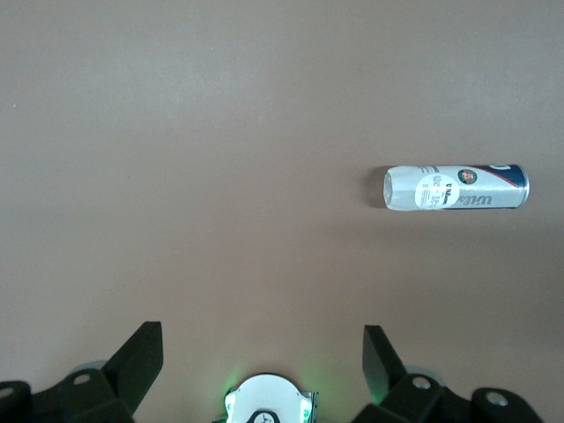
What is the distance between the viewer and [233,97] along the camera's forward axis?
1.915ft

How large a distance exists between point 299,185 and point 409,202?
19.1 cm

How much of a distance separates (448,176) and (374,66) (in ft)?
0.71

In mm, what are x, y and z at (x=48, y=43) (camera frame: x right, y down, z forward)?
(-400, -290, 573)

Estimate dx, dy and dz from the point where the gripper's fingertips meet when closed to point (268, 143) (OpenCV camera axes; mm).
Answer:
(-19, -189, 437)

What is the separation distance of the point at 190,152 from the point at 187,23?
0.687ft

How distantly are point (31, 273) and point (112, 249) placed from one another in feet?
0.61

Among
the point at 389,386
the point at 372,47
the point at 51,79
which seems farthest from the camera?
the point at 51,79

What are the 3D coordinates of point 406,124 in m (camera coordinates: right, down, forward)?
(0.209, -0.155, 0.583)

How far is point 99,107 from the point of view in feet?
1.96

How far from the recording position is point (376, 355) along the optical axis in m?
0.13

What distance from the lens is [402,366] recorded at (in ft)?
0.38

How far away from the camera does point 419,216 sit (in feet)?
2.05

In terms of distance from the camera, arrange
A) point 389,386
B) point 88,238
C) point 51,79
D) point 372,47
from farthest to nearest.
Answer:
point 88,238 > point 51,79 > point 372,47 > point 389,386

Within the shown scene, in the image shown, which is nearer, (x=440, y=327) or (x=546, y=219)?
(x=546, y=219)

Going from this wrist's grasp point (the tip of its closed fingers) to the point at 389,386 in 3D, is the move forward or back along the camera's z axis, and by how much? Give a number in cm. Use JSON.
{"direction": "back", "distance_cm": 5.0}

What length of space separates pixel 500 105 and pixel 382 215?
0.27 meters

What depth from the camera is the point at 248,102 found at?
1.919 feet

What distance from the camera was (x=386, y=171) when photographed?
1.986 feet

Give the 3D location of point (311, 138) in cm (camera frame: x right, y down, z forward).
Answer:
(4.7, -13.4, 59.7)

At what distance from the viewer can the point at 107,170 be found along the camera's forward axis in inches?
24.72

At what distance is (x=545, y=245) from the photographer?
628 mm

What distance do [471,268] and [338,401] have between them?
0.40 meters

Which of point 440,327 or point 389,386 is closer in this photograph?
point 389,386

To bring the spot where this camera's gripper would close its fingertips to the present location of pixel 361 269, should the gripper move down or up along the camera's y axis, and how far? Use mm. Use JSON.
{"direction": "down", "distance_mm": 41}

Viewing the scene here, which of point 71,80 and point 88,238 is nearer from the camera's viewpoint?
point 71,80

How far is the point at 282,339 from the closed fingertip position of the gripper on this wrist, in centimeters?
57.6
